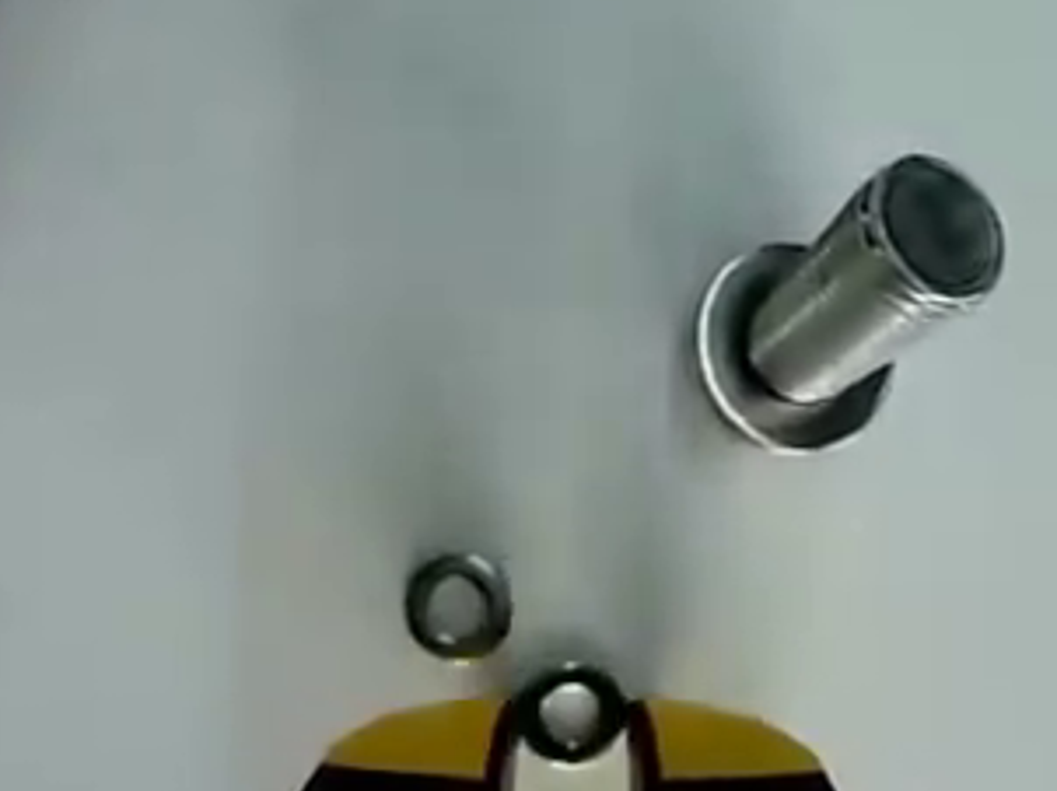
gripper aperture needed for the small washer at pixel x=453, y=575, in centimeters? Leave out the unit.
1.8
